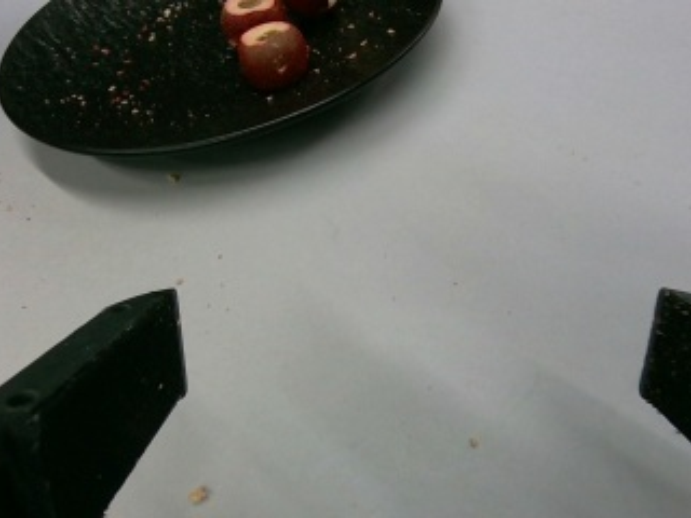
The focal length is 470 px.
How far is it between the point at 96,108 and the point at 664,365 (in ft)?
0.714

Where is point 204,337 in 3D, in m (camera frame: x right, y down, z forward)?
(-0.043, 0.024, 0.145)

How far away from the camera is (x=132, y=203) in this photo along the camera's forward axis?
0.609 ft

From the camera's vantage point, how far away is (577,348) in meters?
0.123

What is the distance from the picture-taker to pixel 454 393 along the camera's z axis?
0.122 metres

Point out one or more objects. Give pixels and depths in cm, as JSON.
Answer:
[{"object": "plate", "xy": [128, 98], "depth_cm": 20.9}]

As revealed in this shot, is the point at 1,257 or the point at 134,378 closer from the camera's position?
the point at 134,378

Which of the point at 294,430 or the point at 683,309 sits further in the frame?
the point at 294,430

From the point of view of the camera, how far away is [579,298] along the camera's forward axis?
0.432 feet

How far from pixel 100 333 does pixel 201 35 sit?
8.18 inches

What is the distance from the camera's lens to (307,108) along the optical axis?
0.542 ft

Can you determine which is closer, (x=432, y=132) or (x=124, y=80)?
(x=432, y=132)

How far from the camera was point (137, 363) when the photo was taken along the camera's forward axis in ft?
0.249

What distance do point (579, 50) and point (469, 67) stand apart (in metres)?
0.048

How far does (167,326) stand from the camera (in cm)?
8.5

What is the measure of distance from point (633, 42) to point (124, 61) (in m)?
0.235

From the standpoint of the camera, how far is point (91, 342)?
0.233ft

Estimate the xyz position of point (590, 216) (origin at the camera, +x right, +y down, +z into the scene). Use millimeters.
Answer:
(79, -14, 148)
